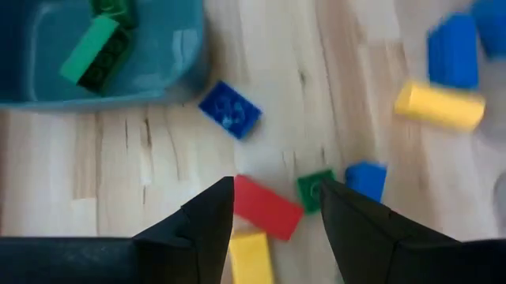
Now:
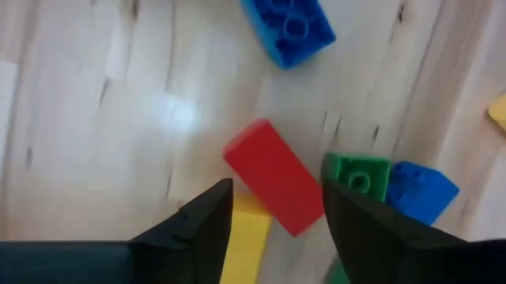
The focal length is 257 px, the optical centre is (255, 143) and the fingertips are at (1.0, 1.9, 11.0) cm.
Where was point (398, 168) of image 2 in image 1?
[347, 171]
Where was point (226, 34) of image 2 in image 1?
[202, 134]
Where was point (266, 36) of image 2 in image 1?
[222, 127]
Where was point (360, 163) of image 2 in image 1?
[314, 176]
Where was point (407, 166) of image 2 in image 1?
[349, 166]
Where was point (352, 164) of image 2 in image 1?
[309, 180]
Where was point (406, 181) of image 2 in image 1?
[353, 178]
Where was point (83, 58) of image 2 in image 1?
[128, 180]
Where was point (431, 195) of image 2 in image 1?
[368, 182]
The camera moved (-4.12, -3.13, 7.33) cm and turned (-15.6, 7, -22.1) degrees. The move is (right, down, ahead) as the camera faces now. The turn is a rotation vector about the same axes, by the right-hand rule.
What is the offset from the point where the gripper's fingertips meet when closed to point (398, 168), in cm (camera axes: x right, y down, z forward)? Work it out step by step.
In image 1: (347, 171)
Lens distortion: small
Corrected for the turn = (347, 171) rotated by (15.6, -7, 22.1) degrees = (310, 128)
Shift in x = 310 - 398 = -88 px
Pixels from centre = 310 - 255 = 55 px
Depth = (focal length × move right - pixels from centre × move ahead) / shift = (257 × (-4.12) - 55 × 7.33) / (-88) = (-1058.84 - 403.15) / (-88) = -1461.99 / (-88) = 16.6 cm
Right of the camera = (x - centre x) × depth / focal length = (398 - 255) × 16.6 / 257 = 9.2 cm
Down from the camera = (y - centre y) × depth / focal length = (168 - 143) × 16.6 / 257 = 1.6 cm
From the fingertips = (right, down, depth) - fingertips = (9.2, 1.6, 16.6) - (1.0, 1.9, 11.0) = (8.2, -0.3, 5.6) cm
Between the fingers? no
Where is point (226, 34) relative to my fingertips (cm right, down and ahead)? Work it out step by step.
In image 1: (202, 134)
Lens distortion: small
Corrected for the turn = (202, 134) rotated by (15.6, -7, 22.1) degrees = (187, 34)
Shift in x = 187 - 226 = -39 px
Pixels from centre = 187 - 255 = -68 px
Depth = (focal length × move right - pixels from centre × move ahead) / shift = (257 × (-4.12) - (-68) × 7.33) / (-39) = (-1058.84 - (-498.44)) / (-39) = -560.4 / (-39) = 14.4 cm
Right of the camera = (x - centre x) × depth / focal length = (226 - 255) × 14.4 / 257 = -1.6 cm
Down from the camera = (y - centre y) × depth / focal length = (34 - 143) × 14.4 / 257 = -6.1 cm
From the fingertips = (right, down, depth) - fingertips = (-1.6, -6.1, 14.4) - (1.0, 1.9, 11.0) = (-2.6, -8.0, 3.4) cm
Between the fingers? no
